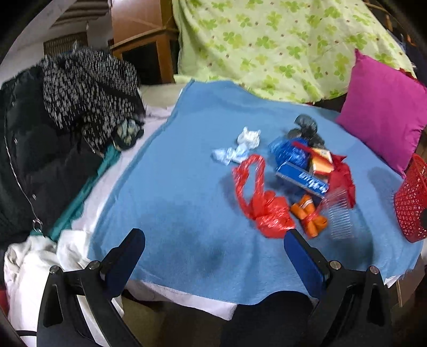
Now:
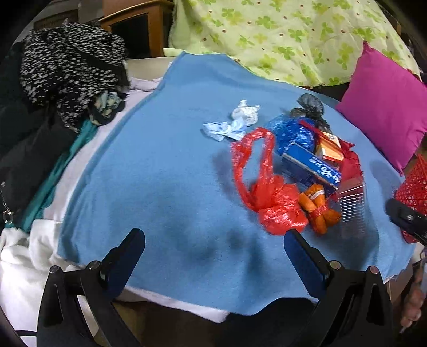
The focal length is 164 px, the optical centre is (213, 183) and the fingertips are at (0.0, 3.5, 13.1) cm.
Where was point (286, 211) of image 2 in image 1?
[276, 217]
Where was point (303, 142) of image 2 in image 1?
[296, 161]
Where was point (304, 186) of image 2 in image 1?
[297, 197]
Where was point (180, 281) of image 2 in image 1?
[194, 278]
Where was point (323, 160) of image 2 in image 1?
[312, 174]
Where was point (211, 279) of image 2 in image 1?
[219, 276]
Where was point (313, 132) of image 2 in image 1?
[305, 151]
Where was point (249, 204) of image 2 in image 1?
[248, 213]
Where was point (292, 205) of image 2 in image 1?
[282, 213]
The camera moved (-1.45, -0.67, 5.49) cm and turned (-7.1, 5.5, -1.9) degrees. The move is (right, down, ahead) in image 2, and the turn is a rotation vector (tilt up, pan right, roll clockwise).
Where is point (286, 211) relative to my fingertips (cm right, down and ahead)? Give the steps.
In image 1: (276, 217)
Lens distortion: small
Corrected for the turn = (276, 217) rotated by (7.1, -5.5, 1.9) degrees = (257, 197)
Parallax in x = 257 − 286 = -29 px
Pixels from centre = 257 − 213 = 44 px
Depth = (focal length × move right − pixels from centre × move ahead) / parallax = (164 × (-1.45) − 44 × 5.49) / (-29) = (-237.8 − 241.56) / (-29) = -479.36 / (-29) = 16.5 cm
Right of the camera ≈ 8.1 cm
Down from the camera ≈ 3.1 cm
From the fingertips = (right, down, depth) − fingertips = (8.1, 3.1, 16.5) − (0.0, 3.5, 13.1) = (8.1, -0.4, 3.4) cm
Would the fingertips close on that exact spot? no
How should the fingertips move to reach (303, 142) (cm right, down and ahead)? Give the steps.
In image 1: (296, 161)
Lens distortion: too large to triangulate
Estimated depth ≈ 23.0 cm
Right of the camera ≈ 14.7 cm
Down from the camera ≈ -6.5 cm
From the fingertips = (right, down, depth) − fingertips = (14.7, -6.5, 23.0) − (0.0, 3.5, 13.1) = (14.7, -10.0, 9.9) cm
Would the fingertips close on that exact spot? no
